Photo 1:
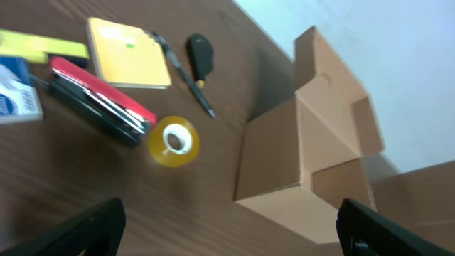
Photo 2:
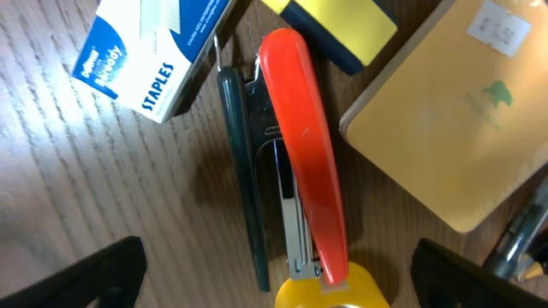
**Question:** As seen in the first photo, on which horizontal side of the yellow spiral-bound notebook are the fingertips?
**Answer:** right

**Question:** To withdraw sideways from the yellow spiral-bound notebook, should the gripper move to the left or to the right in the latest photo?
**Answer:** left

